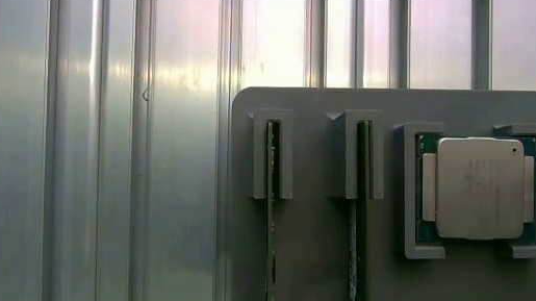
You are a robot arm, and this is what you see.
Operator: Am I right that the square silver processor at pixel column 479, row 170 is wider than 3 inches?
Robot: No
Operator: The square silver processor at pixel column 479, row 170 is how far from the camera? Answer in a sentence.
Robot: Its depth is about 6.8 inches.
